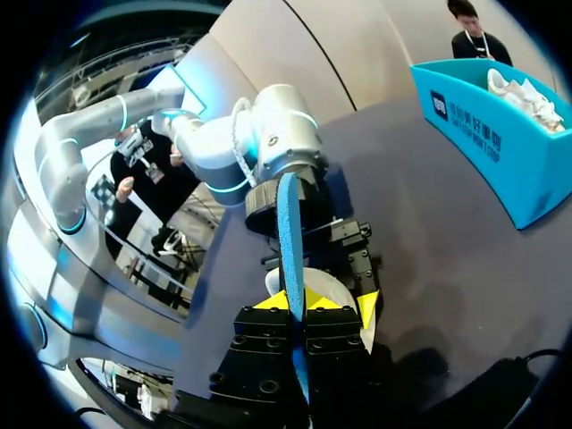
[request] Please report the distance between the lens and point [422, 297]. Give it in centimetres.
[reply] around 16 centimetres
[request] Can you measure point [422, 297] to point [423, 172], in centimetres?
[reply] around 21 centimetres
[request] If I'm looking through this camera, how far away is point [399, 173], in centimetres?
[reply] around 29 centimetres
[request] Range to point [274, 146], in centimetres?
[reply] around 22 centimetres
[request] Say how far point [285, 229] is from point [274, 146]. Give it in centimetres.
[reply] around 16 centimetres
[request] What's the z-distance of point [423, 172] from the camera, in centimetres?
[reply] around 26 centimetres
[request] How far do you reckon point [236, 188] is from point [206, 326], in centimetres?
[reply] around 28 centimetres
